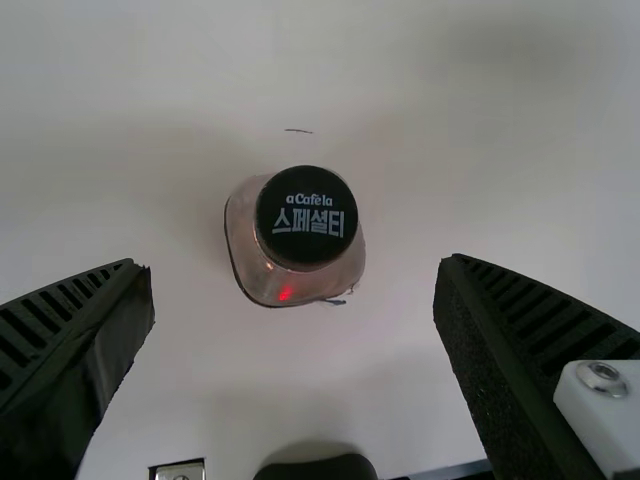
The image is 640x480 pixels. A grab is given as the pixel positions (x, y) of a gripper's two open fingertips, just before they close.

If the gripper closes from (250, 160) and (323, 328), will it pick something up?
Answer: Yes

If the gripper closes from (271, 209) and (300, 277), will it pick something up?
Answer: No

